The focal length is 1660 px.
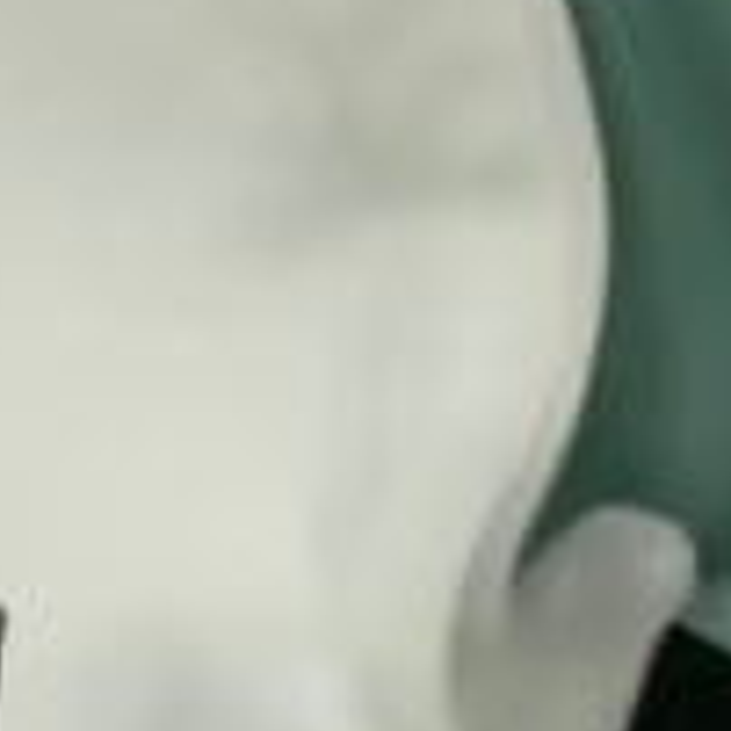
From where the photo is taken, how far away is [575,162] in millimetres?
163

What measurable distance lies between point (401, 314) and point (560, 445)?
0.023 meters

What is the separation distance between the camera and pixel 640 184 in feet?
0.521

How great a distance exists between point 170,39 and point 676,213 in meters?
0.054

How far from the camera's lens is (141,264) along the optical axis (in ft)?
0.648

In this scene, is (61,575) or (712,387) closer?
(712,387)

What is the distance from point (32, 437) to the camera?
0.732 ft

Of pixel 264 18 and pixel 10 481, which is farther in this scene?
pixel 10 481

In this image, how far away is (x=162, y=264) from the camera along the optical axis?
196mm

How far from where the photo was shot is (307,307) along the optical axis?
0.190 m

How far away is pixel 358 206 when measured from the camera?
17.8 cm

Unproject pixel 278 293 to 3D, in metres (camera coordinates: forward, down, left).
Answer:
(0.190, -0.008, 0.010)

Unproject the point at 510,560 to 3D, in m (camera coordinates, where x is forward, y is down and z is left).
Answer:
(0.193, 0.023, -0.017)

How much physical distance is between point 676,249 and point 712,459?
0.083 ft

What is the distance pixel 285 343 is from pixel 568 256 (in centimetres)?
4.0

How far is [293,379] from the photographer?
19.7 centimetres

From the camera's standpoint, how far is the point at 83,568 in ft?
0.754

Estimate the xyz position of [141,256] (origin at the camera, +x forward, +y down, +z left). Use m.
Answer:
(0.196, -0.013, 0.027)

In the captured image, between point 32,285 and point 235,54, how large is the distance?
0.176 ft
